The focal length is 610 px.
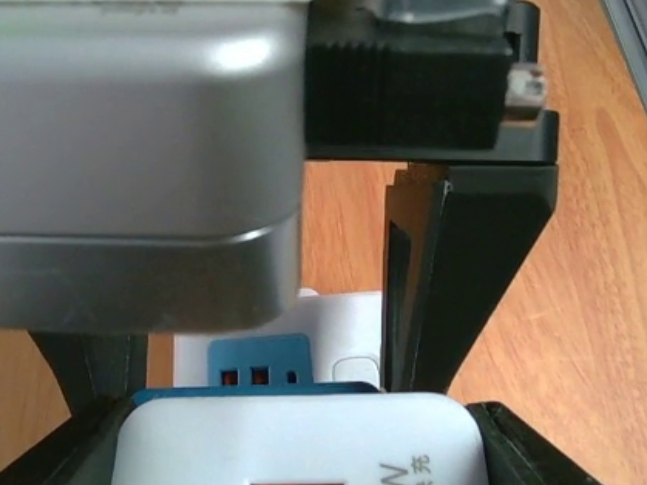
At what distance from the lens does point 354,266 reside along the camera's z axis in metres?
0.248

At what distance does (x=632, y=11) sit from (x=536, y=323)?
189 mm

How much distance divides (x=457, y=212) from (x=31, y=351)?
0.629 feet

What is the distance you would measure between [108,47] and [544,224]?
8.5 centimetres

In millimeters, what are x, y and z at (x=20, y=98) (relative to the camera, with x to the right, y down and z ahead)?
(-19, -9, 37)

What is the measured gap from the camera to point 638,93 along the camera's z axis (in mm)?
294

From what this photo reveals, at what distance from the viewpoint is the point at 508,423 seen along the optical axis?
85 millimetres

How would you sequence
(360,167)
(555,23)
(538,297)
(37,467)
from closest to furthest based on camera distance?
1. (37,467)
2. (538,297)
3. (360,167)
4. (555,23)

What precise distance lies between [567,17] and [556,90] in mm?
49

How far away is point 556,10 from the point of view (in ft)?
1.027

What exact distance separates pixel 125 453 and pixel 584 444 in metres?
0.188

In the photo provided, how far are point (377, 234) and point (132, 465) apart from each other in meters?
0.183

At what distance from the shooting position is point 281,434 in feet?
0.271

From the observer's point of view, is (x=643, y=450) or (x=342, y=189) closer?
(x=643, y=450)

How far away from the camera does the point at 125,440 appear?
0.083 meters

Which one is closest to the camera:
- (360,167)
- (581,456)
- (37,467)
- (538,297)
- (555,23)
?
(37,467)

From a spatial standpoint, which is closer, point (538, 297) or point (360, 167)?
point (538, 297)

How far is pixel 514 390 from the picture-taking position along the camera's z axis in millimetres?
228

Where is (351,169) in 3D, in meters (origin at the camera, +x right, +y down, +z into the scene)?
(0.012, -0.033, 0.268)

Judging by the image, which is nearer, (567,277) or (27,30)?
(27,30)

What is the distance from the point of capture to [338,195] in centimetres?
26.2

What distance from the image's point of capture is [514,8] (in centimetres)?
9.9

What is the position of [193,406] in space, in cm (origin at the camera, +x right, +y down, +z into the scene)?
(-1.8, 2.3, 8.5)
